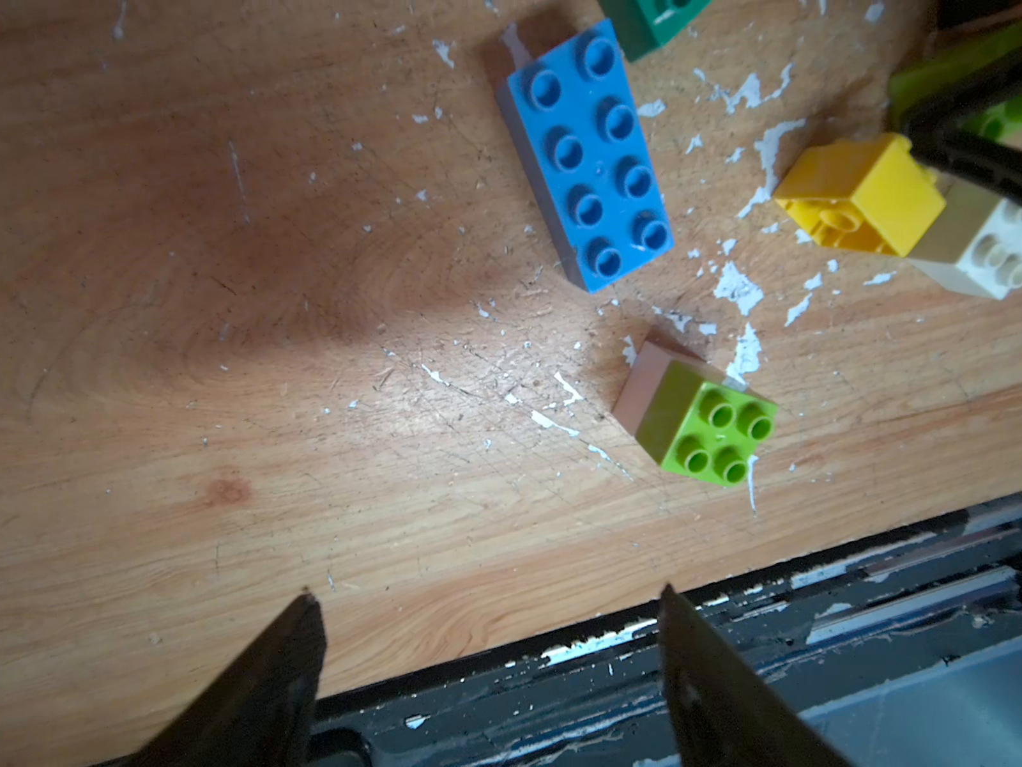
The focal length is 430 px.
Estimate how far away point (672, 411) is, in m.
0.146
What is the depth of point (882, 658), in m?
0.278
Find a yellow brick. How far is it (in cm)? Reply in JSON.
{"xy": [858, 193], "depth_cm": 13.0}
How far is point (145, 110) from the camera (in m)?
0.121
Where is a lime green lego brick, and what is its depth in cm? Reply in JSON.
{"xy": [704, 427], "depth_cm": 14.2}
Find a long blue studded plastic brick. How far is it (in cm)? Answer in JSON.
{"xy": [568, 102], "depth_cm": 12.1}
